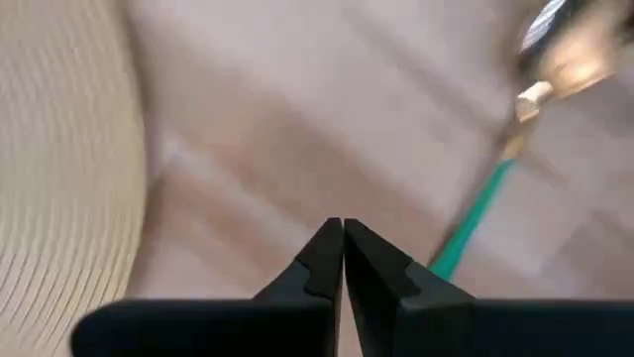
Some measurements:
Locate a green-handled spoon with one point.
<474, 226>
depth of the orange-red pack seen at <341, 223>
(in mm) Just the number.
not in the image
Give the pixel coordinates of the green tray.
not in this picture
